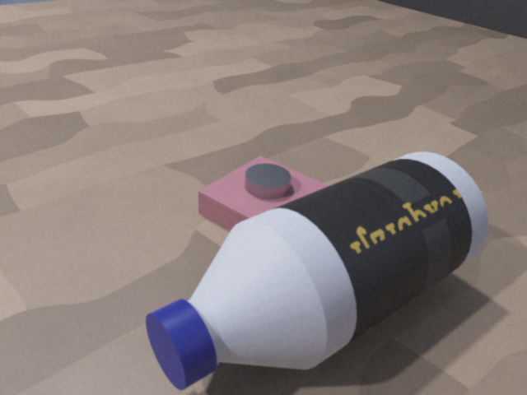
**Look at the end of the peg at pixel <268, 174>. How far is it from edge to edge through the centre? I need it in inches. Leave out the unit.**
1.1

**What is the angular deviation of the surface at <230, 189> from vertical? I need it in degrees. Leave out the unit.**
90

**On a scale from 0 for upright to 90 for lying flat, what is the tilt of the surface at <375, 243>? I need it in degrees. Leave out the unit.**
51

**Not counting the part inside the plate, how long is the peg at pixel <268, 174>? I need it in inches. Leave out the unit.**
0.3

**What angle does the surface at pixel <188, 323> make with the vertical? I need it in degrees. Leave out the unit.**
73

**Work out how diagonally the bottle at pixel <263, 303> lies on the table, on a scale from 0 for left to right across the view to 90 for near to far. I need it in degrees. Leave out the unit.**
38

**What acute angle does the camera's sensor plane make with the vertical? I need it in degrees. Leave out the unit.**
34

